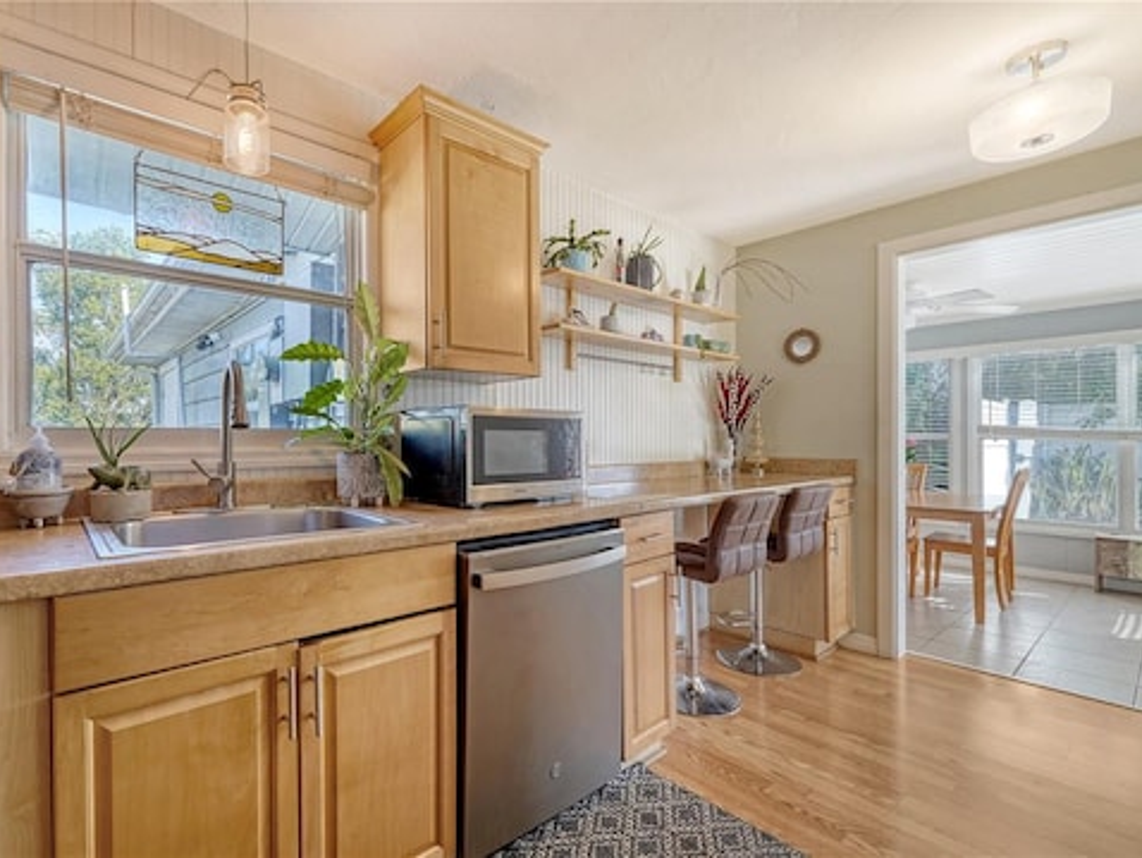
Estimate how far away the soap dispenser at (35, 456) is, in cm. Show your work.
Edge pixels: (37, 428), (37, 490)
Physical size ≈ 14.7 cm
Size in pixels = 490 − 428 = 62 px
Focal length ≈ 570 px
Distance from the camera = focal length × physical size / size in pixels = 570 × 14.7 / 62 = 135.1 cm
